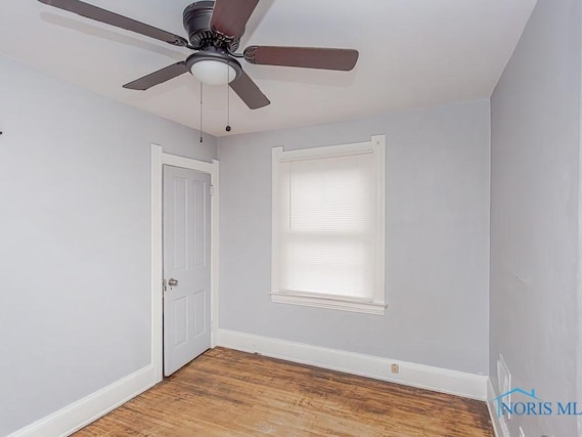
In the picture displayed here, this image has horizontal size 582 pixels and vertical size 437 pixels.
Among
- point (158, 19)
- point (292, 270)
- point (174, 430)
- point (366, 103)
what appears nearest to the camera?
point (158, 19)

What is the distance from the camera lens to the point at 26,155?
6.41ft

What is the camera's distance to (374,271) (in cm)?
305

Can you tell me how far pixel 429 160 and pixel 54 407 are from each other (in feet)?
11.4

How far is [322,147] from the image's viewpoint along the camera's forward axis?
324 cm

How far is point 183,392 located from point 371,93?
9.87 ft

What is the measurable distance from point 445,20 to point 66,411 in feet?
11.1

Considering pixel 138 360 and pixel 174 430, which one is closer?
pixel 174 430

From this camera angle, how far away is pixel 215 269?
3691 millimetres

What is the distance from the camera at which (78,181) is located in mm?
2259

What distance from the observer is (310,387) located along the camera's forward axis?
2850 mm

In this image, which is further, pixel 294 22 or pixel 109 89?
pixel 109 89

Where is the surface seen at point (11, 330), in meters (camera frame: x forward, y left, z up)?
(1.87, 1.74, -0.69)

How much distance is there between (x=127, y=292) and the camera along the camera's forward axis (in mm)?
2641

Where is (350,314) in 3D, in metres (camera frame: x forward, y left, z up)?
(3.15, -0.59, -0.96)

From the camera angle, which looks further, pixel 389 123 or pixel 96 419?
pixel 389 123

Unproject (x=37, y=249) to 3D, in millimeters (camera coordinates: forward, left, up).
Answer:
(2006, 1688, -203)

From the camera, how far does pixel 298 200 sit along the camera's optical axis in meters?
3.38

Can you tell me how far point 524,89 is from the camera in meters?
1.68

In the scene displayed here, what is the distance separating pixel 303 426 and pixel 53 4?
2759 millimetres

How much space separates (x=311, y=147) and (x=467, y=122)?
4.64ft

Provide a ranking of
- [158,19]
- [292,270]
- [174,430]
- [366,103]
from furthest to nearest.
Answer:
[292,270]
[366,103]
[174,430]
[158,19]

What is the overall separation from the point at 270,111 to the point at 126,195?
1.48 meters
